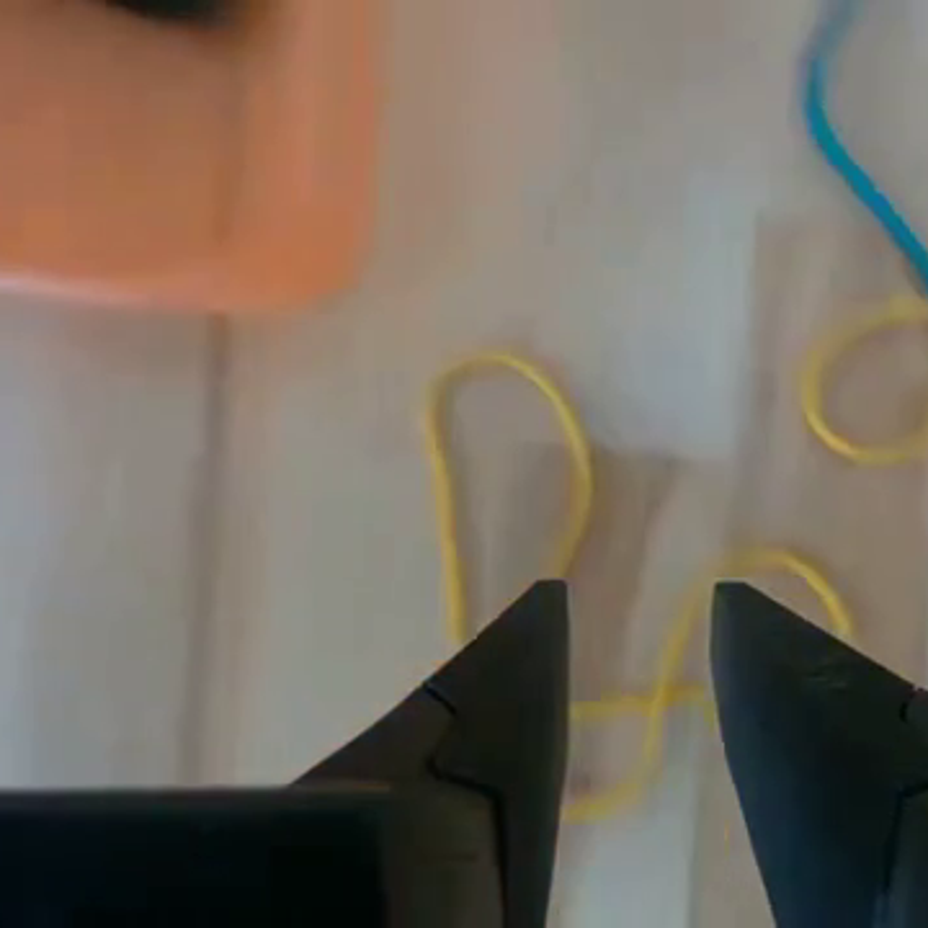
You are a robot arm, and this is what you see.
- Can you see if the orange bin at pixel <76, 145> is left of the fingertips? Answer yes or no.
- Yes
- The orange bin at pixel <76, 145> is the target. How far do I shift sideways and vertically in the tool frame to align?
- 101 millimetres to the left, then 60 millimetres up
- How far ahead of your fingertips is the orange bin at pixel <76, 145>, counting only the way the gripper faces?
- 67 millimetres
